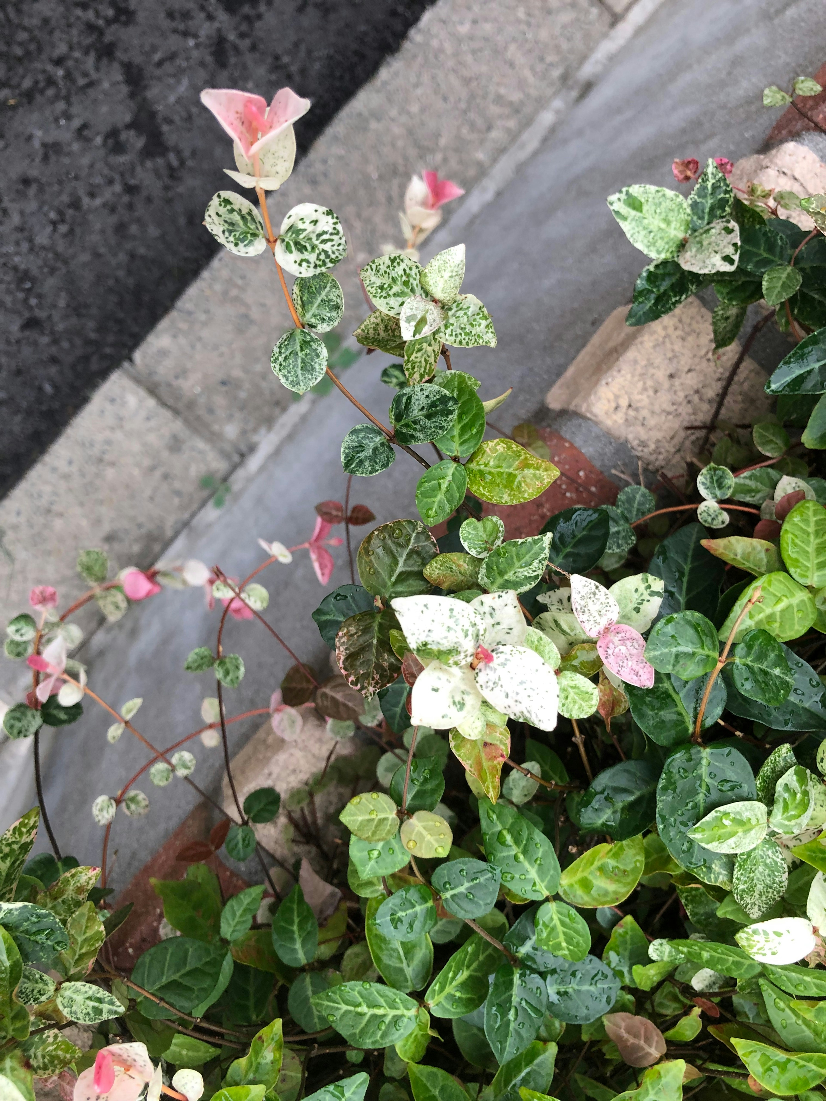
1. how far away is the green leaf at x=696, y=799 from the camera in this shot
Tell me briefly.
Around 35.6 centimeters.
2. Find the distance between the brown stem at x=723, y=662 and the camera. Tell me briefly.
Approximately 35.4 centimeters.
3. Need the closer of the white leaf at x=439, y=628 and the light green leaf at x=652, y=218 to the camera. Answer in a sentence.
It's the white leaf.
